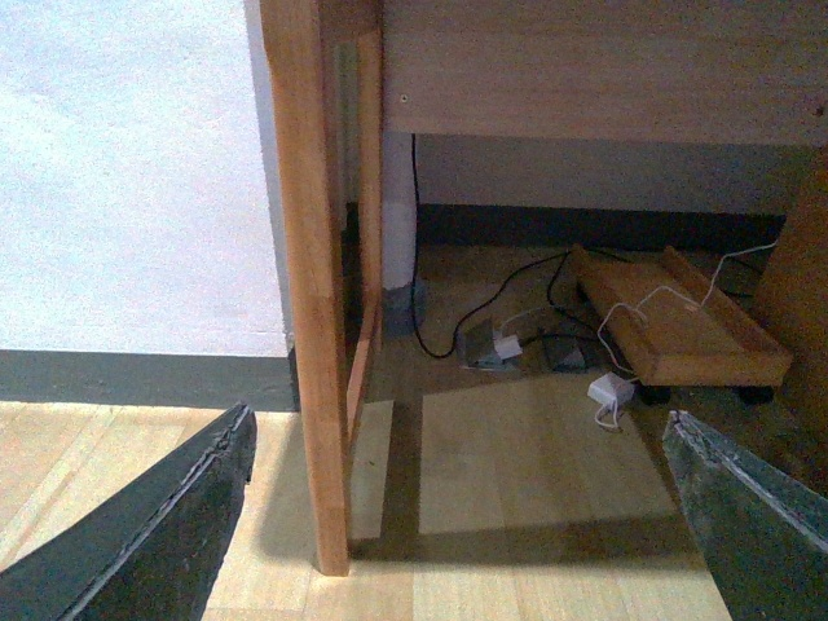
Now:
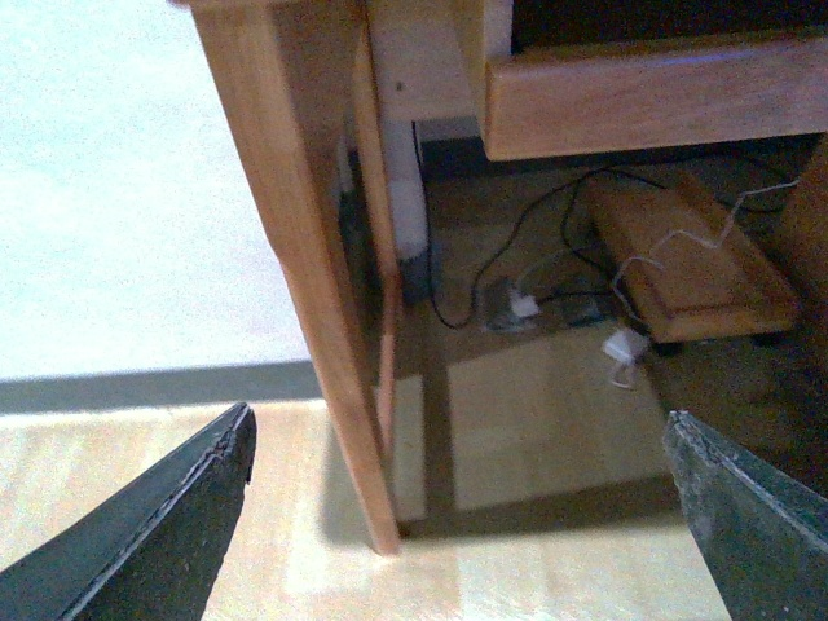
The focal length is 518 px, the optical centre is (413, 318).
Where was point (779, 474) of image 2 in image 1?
on the gripper
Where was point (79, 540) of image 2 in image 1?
on the gripper
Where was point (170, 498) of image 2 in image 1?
on the gripper
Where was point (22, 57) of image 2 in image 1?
[107, 164]
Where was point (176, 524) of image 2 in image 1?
on the gripper
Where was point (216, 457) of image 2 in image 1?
on the gripper
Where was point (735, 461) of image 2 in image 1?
on the gripper
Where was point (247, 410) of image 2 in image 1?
on the gripper
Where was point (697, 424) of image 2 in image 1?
on the gripper
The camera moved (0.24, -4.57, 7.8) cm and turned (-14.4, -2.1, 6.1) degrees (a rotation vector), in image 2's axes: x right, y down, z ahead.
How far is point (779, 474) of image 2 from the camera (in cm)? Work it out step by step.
Same point in image 1: it moves with the camera, so can't triangulate
Depth by eye ~ 8.0 cm
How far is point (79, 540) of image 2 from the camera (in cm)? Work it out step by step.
Same point in image 1: it moves with the camera, so can't triangulate
Depth by eye ~ 6.5 cm
